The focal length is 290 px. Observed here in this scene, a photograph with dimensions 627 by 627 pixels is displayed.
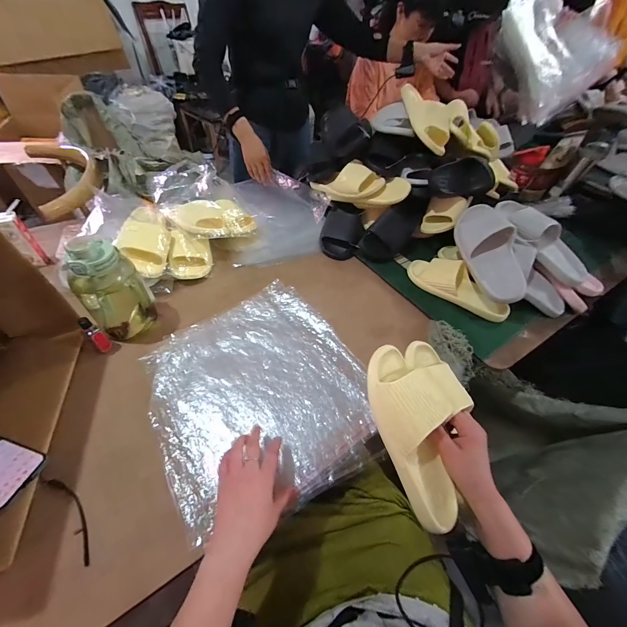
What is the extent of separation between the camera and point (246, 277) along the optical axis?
2.592 feet

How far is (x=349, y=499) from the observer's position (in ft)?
1.849

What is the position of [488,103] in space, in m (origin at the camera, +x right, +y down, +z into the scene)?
(0.973, -1.170, 1.592)

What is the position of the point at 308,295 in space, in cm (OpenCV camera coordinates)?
(-1.4, -5.2, 80.8)

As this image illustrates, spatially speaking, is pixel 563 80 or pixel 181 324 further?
pixel 563 80

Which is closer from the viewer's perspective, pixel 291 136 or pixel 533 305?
pixel 533 305

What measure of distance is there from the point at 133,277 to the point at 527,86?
172.3 centimetres

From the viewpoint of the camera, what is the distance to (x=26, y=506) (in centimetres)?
41.1

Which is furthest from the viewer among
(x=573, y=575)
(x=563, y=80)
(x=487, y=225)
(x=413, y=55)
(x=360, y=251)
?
(x=563, y=80)

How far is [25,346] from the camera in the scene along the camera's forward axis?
0.568m

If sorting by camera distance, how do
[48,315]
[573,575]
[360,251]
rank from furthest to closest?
[360,251], [48,315], [573,575]

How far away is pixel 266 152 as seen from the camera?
3.202ft

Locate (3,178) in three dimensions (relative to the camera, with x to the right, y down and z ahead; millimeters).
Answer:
(-1898, -823, 1750)

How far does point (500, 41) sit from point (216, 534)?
2008mm

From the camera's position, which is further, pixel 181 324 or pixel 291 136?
pixel 291 136

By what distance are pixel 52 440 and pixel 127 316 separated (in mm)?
259

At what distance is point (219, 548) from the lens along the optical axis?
338mm

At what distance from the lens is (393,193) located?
0.837m

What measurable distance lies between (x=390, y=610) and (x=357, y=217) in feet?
2.968

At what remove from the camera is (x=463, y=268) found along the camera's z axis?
77.8 centimetres

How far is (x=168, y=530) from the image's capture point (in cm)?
43.1

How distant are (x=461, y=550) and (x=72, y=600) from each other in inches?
20.48

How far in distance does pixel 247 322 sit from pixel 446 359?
1.517 ft
